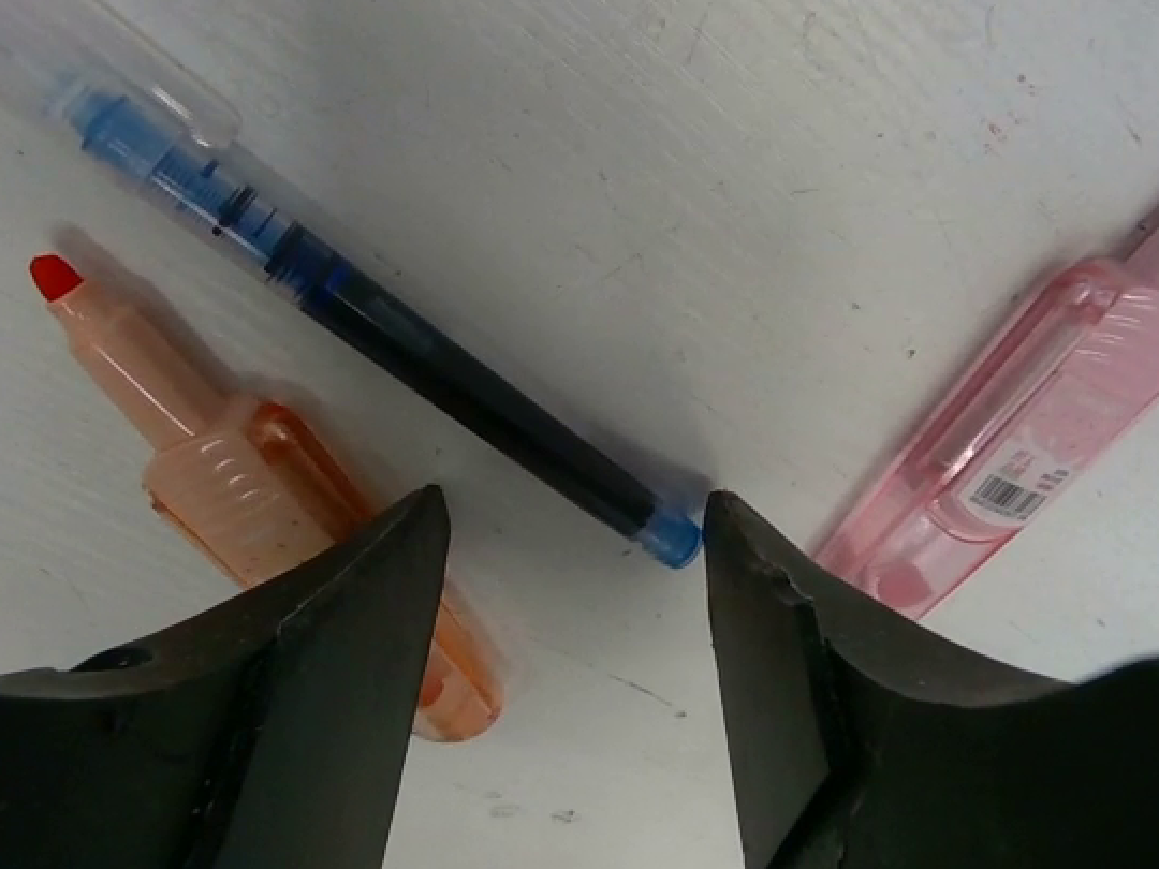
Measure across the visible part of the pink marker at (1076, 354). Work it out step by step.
Actual size ≈ 2.6 cm
Edges: (1026, 300), (1137, 419)
Size in pixels = √((1137 - 1026)² + (419 - 300)²) = 163 px
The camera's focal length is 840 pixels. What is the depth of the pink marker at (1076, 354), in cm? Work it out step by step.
Distance = focal length × actual size / size in pixels = 840 × 2.6 / 163 = 13.4 cm
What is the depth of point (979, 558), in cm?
15.0
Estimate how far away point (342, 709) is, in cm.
9.3
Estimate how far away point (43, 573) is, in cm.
15.3
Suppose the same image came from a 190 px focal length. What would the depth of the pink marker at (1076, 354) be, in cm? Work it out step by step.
Distance = focal length × actual size / size in pixels = 190 × 2.6 / 163 = 3.0 cm
